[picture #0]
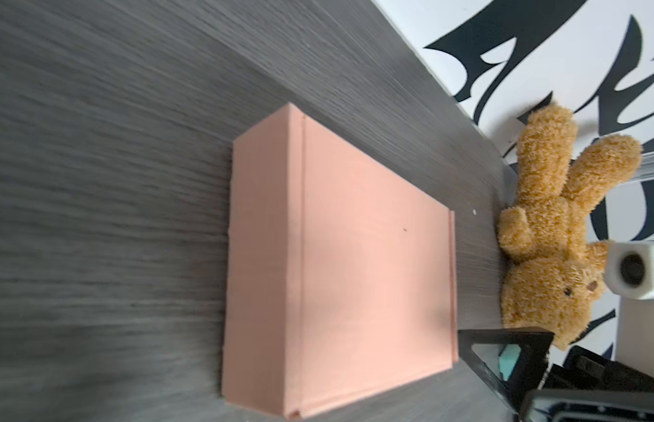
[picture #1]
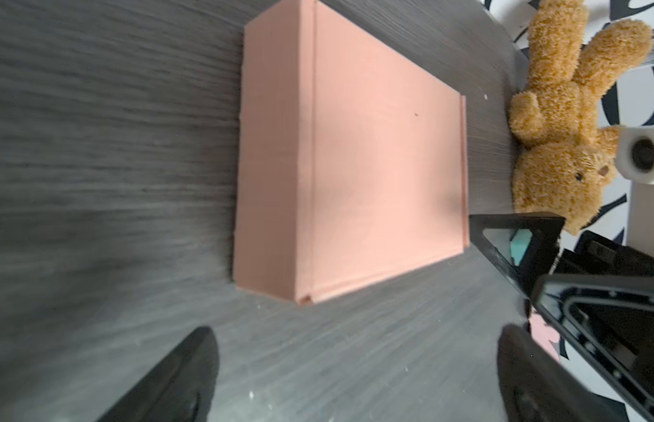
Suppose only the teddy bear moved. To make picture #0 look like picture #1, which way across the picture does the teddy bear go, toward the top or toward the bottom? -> toward the top
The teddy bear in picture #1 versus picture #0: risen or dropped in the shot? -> risen
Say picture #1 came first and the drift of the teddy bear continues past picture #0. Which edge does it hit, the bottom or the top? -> the bottom
